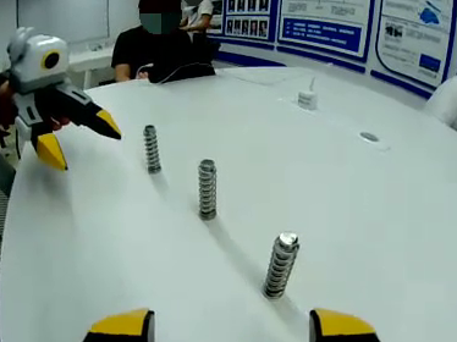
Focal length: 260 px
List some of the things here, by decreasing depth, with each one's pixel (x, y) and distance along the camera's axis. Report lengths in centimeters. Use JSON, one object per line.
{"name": "metal spring", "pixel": [150, 143], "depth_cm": 28.1}
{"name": "metal spring", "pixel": [207, 169], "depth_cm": 21.2}
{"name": "metal spring", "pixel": [286, 246], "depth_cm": 14.5}

